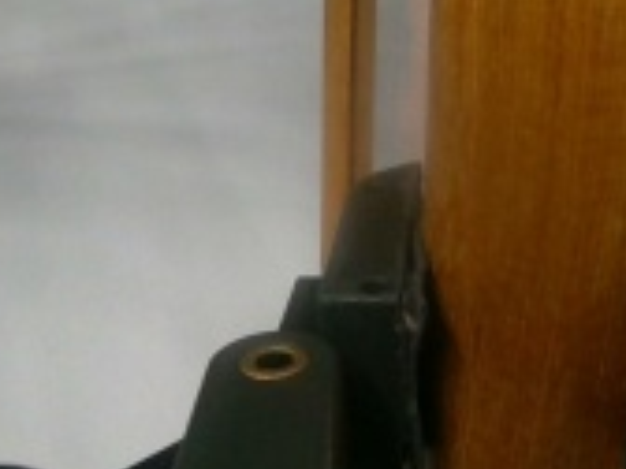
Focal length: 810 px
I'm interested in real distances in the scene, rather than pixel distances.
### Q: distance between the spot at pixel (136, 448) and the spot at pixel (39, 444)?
1.1 in

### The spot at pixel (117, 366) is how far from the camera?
9.8 in

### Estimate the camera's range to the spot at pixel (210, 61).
13.7 in

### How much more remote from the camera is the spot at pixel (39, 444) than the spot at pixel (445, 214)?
6.3 in

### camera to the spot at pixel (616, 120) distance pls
2.8 in

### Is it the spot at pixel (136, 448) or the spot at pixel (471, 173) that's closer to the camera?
the spot at pixel (471, 173)

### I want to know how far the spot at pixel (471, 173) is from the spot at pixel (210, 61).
11.3 in

